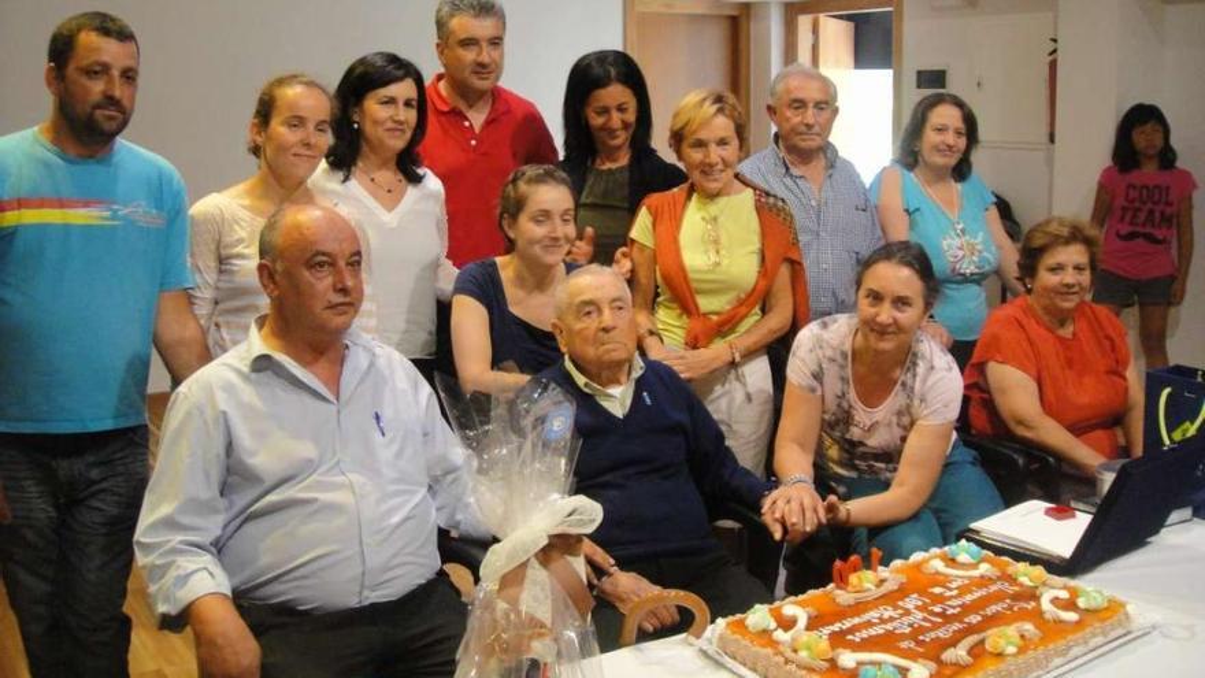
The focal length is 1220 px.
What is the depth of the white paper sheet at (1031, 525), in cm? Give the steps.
Endpoints: (972, 523), (1074, 550)
True span ≈ 20.2 cm
Span in pixels = √((1074 − 972)² + (550 − 523)²) = 106 px
Depth = focal length × true span / span in pixels = 1220 × 20.2 / 106 = 232.5 cm
